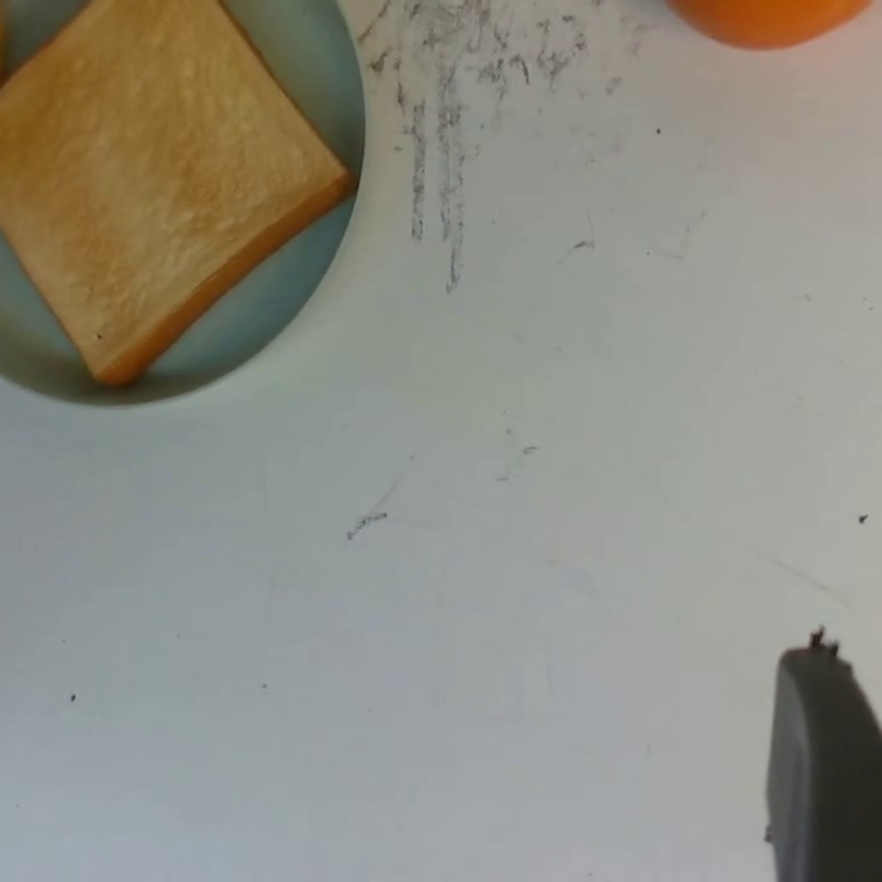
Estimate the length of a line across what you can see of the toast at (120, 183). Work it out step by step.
True span: about 11.1 cm
Opposite edges: (24, 268), (261, 62)
Span in the image = sqrt((261 - 24)^2 + (268 - 62)^2) = 314 px
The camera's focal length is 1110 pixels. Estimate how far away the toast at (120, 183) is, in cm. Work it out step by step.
Distance from the camera = focal length * true span / span in the image = 1110 * 11.1 / 314 = 39.2 cm
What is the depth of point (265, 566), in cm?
39.8
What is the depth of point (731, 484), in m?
0.360
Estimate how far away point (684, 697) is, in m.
0.361
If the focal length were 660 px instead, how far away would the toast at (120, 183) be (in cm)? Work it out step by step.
Distance from the camera = focal length * true span / span in the image = 660 * 11.1 / 314 = 23.3 cm
